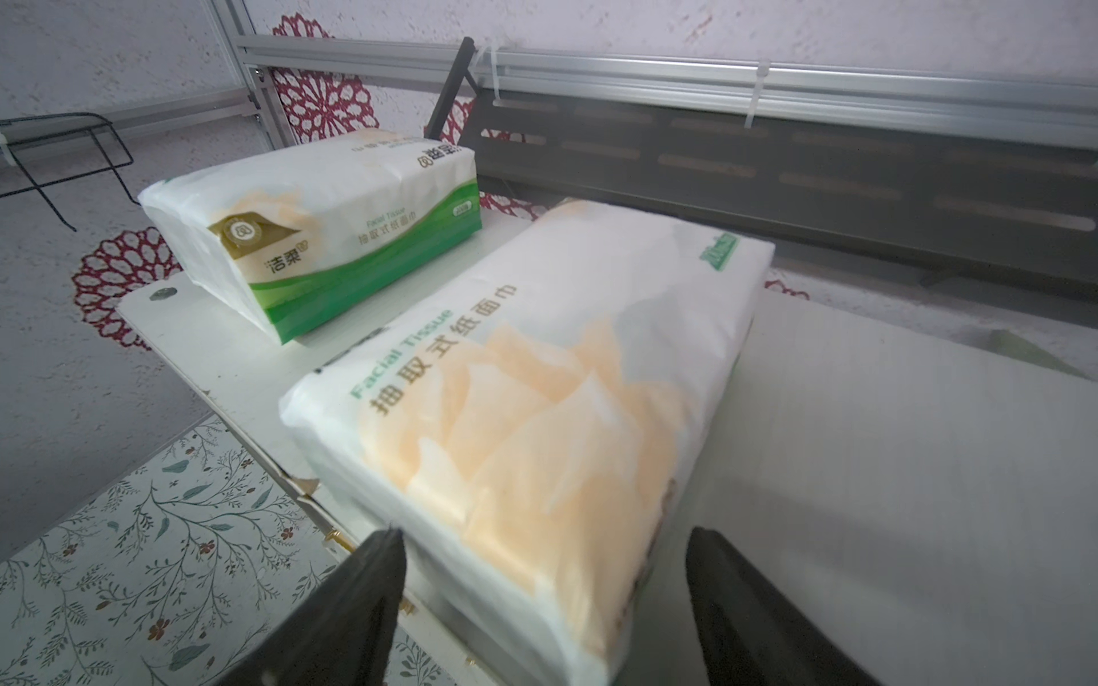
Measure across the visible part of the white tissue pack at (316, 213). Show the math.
True size ≈ 8.5 cm
Edges: (297, 145), (343, 311)
Size in pixels = sqrt((343 - 297)^2 + (311 - 145)^2) = 172 px
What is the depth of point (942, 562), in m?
0.108
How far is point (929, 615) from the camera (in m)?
0.099
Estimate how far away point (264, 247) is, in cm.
15.3
